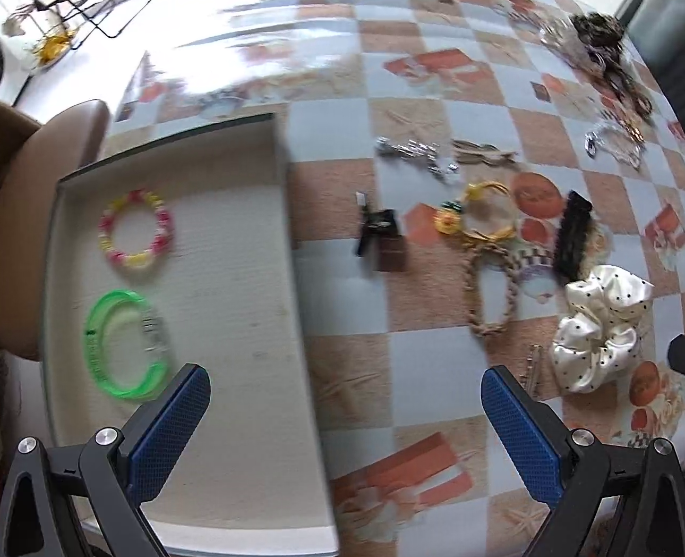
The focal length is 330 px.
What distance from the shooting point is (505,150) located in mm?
236

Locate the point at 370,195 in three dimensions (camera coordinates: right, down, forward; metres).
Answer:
(0.020, -0.059, 0.228)

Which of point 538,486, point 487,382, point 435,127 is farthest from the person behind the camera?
point 435,127

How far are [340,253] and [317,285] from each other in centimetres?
2.6

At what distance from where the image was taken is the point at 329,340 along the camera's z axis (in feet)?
0.68

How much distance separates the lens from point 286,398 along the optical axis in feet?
0.64

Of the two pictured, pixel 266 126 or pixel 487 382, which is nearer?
pixel 487 382

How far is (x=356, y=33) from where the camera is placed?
0.27 m

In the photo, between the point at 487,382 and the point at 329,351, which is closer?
the point at 487,382

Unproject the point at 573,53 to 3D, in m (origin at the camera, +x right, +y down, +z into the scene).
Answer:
(0.292, -0.282, 0.262)

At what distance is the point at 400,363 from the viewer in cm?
20.3

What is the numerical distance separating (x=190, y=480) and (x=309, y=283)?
0.547 ft

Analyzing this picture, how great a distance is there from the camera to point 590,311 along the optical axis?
183 mm

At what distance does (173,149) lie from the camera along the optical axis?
21.3cm

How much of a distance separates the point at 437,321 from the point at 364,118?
0.550 ft

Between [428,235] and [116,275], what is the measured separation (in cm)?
23.7

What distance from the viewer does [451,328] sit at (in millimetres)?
207

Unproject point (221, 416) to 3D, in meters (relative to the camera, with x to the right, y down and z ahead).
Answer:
(-0.079, 0.091, 0.191)

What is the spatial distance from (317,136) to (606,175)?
0.923 feet

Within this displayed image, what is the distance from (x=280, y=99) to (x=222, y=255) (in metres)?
0.15

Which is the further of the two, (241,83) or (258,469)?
(241,83)

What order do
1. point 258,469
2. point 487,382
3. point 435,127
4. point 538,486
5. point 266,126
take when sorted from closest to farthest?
point 538,486 → point 487,382 → point 258,469 → point 266,126 → point 435,127

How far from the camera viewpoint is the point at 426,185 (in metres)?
0.23
